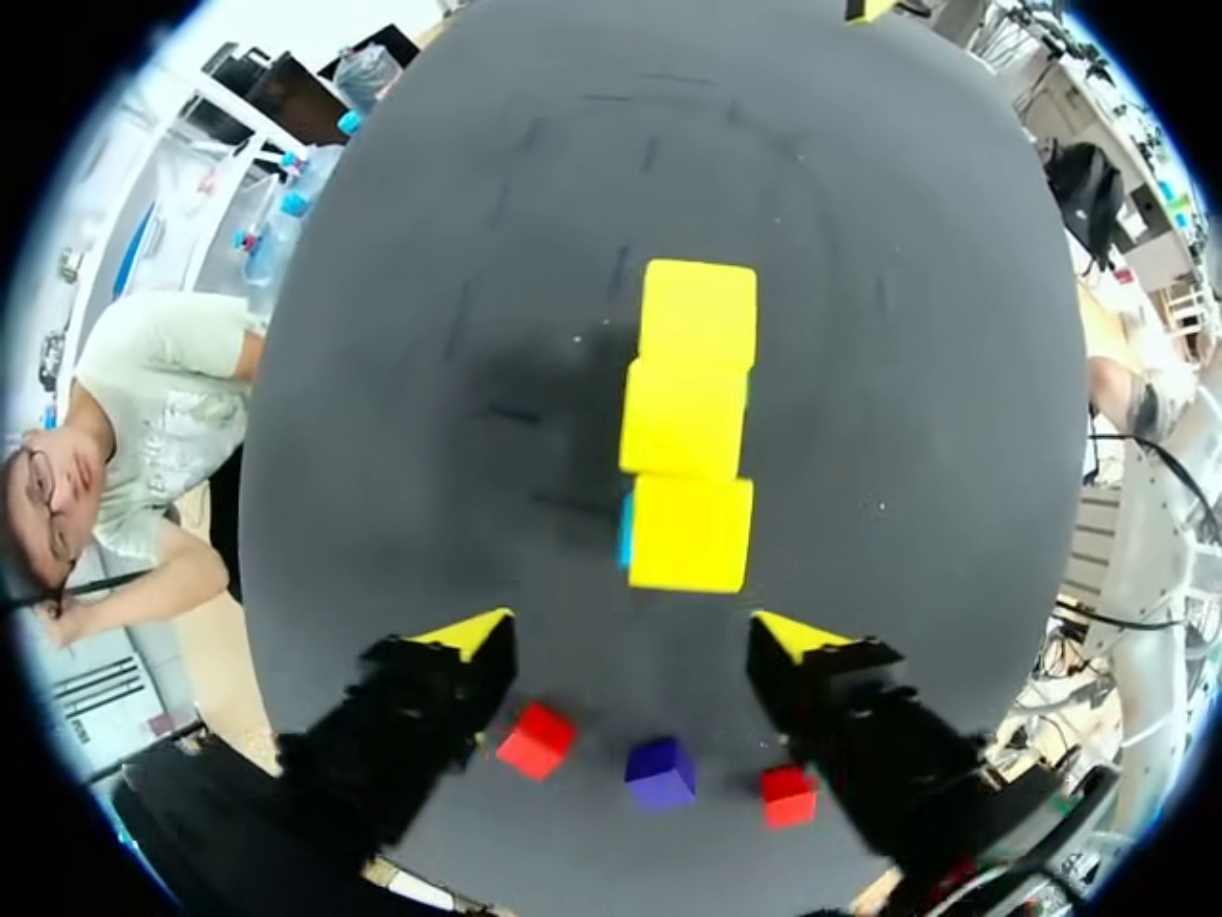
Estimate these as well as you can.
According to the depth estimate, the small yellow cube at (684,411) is 103 mm from the camera.
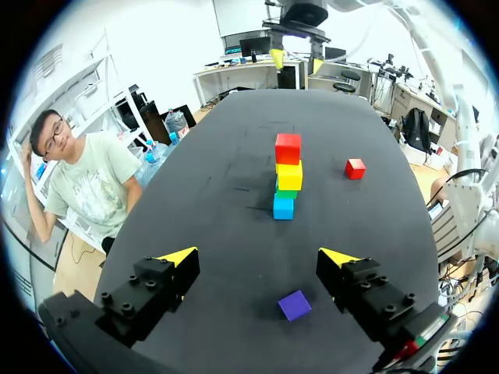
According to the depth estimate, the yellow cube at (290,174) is 202 mm from the camera.
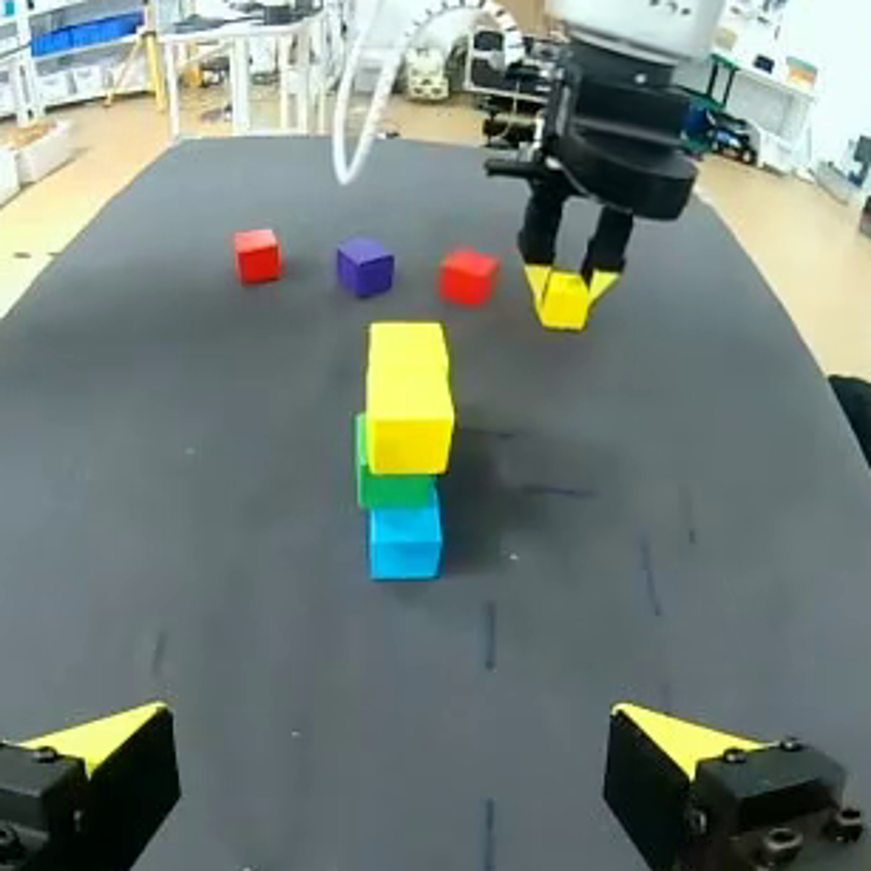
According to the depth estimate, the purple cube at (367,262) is 389 mm from the camera.
